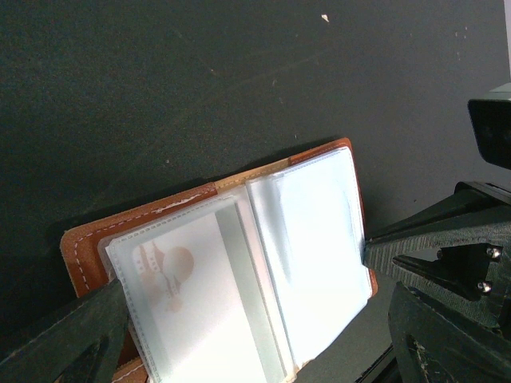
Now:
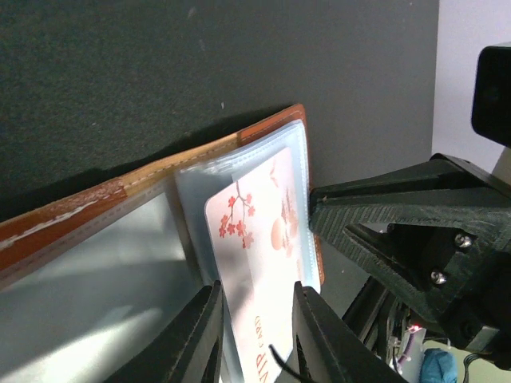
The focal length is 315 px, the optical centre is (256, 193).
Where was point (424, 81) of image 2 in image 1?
hidden
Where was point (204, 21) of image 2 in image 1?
[282, 85]
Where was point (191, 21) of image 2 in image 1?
[274, 87]
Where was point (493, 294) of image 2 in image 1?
out of view
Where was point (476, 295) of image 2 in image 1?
out of view
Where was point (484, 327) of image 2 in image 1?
out of view
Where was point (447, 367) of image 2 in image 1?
out of view
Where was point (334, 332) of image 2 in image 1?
on the gripper
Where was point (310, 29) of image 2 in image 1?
[360, 77]
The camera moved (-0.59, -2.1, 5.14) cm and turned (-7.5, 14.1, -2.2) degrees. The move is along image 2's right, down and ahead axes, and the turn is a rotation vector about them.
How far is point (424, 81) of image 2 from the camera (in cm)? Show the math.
Same point in image 1: hidden, so can't triangulate
Depth by eye ~ 43.3 cm
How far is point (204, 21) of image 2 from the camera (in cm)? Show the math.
Same point in image 1: (282, 85)
Lens distortion: small
Without the rotation = (282, 85) rotated by (7.5, -14.1, 2.2) degrees = (208, 35)
Disparity in y = 35 - 21 = 14 px
Pixels from centre = 35 - 193 = -158 px
Depth = (focal length * move down - pixels from centre * move ahead) / disparity = (315 * (-2.1) - (-158) * 5.14) / 14 = (-661.5 - (-812.12)) / 14 = 150.62 / 14 = 10.8 cm
